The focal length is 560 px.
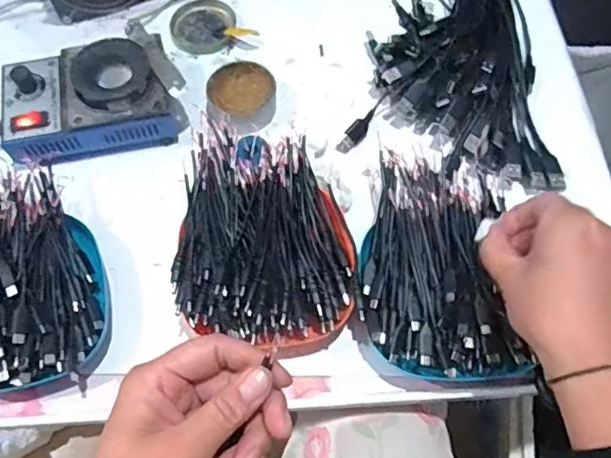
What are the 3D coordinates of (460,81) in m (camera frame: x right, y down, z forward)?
(0.135, -0.129, 0.507)

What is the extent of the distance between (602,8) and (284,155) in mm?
815

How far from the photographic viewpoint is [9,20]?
576 mm

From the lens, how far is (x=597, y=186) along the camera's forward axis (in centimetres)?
50.7

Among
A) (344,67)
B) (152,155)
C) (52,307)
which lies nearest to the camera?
(52,307)

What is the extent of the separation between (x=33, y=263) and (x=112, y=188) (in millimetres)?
109

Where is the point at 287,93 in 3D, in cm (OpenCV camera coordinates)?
(-1.9, -12.8, 54.1)

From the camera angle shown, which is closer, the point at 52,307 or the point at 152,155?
the point at 52,307

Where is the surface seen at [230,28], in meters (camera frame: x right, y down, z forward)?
(-0.078, -0.201, 0.569)

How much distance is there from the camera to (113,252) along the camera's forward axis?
473mm

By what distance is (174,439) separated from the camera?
0.258m

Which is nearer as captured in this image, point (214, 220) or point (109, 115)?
point (214, 220)

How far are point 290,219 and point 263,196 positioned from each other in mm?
29

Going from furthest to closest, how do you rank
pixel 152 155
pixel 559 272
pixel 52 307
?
1. pixel 152 155
2. pixel 52 307
3. pixel 559 272

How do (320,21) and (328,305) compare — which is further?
(320,21)

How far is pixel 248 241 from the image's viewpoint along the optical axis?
16.57 inches

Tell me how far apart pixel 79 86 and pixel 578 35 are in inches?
35.65

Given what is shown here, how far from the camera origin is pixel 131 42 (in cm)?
49.8

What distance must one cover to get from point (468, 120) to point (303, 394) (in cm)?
27.6

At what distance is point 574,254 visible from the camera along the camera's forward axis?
0.322 m

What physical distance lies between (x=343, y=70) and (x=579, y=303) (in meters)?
0.337

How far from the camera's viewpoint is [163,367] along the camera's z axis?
0.277 metres

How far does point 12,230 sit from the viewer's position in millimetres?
421
